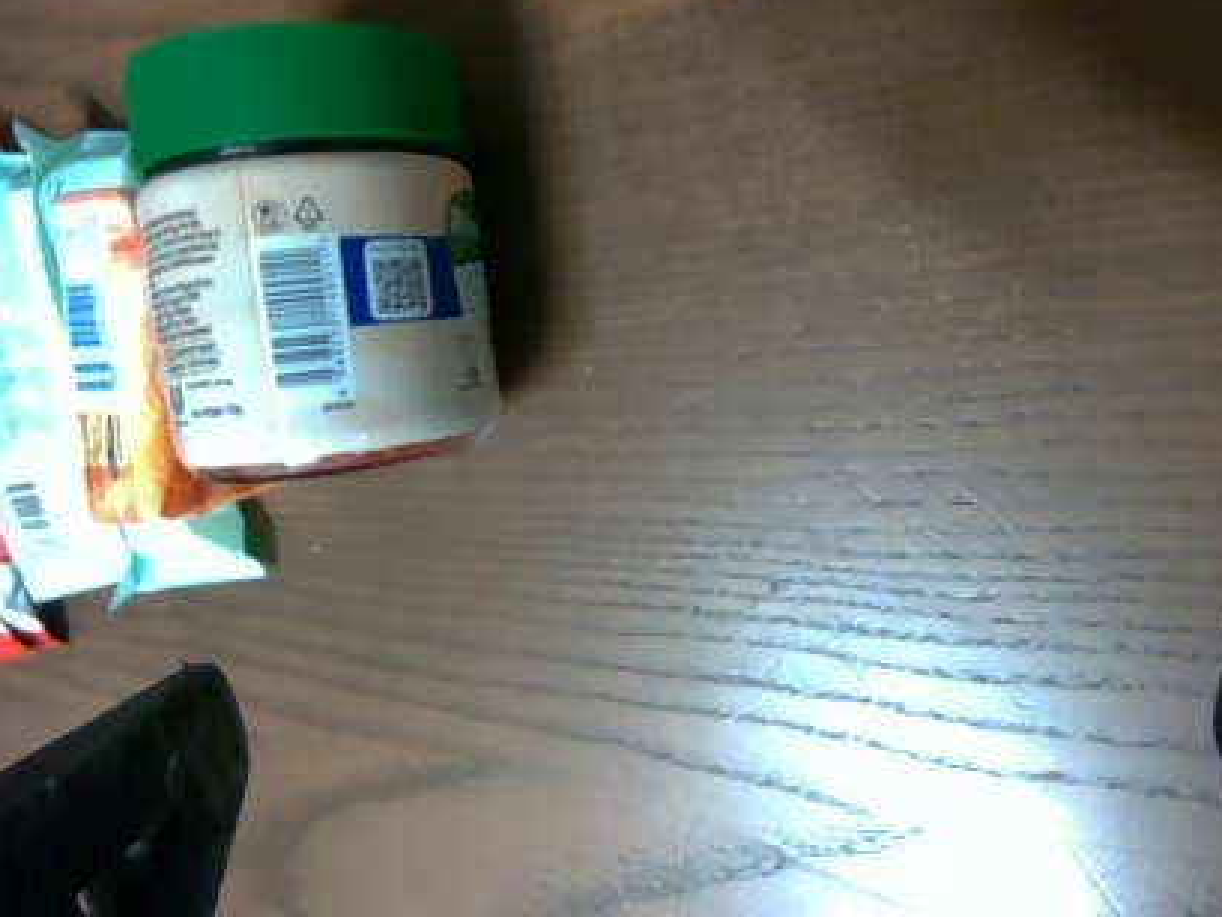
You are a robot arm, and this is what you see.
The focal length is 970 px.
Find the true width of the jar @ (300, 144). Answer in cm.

6.2 centimetres

